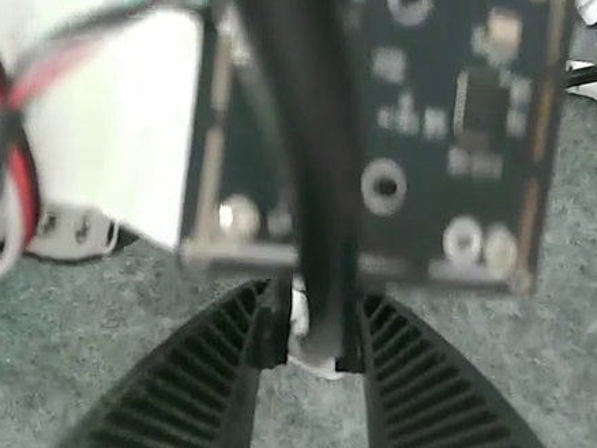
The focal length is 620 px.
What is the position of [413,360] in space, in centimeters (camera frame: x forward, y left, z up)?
(10.3, -1.9, -2.3)

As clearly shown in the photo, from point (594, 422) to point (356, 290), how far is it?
130mm

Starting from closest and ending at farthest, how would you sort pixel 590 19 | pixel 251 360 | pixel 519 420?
pixel 519 420, pixel 251 360, pixel 590 19

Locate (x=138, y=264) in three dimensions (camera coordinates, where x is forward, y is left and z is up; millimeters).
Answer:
(202, 51, -13)

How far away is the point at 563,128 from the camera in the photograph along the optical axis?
0.198m

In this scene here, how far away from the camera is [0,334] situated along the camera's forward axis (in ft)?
0.668

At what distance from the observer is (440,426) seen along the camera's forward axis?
0.089 m

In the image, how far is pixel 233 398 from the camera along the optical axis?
0.320 ft

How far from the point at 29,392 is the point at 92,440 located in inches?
5.29

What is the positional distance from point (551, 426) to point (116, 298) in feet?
0.477

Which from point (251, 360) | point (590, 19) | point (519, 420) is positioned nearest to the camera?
point (519, 420)

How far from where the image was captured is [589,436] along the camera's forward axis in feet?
0.657

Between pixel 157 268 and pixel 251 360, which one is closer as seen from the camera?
pixel 251 360

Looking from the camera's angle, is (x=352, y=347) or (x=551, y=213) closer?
(x=352, y=347)

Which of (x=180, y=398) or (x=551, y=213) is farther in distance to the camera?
(x=551, y=213)

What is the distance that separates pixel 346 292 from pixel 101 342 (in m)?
0.116

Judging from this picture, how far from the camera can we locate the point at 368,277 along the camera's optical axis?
0.115 meters

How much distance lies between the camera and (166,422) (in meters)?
0.091

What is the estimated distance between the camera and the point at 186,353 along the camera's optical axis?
0.104 m

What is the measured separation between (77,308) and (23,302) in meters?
0.016

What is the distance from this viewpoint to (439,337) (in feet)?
0.351

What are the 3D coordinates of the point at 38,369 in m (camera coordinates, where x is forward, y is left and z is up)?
(0.204, 0.081, -0.046)

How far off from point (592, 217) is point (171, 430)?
0.160 metres
